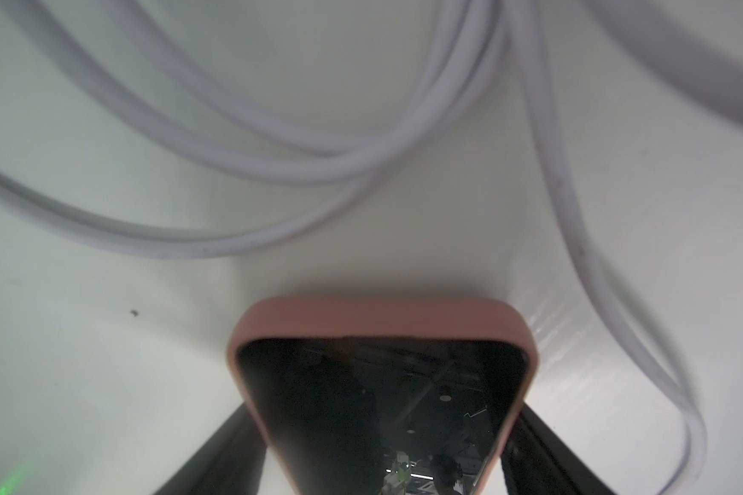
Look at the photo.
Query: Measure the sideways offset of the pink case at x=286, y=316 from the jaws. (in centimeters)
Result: It's 2.3 cm left.
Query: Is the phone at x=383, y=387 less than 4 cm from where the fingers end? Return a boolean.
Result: true
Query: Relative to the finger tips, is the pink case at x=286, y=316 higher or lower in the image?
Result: In the image, the pink case at x=286, y=316 appears higher than the finger tips.
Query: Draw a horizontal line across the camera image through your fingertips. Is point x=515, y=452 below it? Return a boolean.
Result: True.
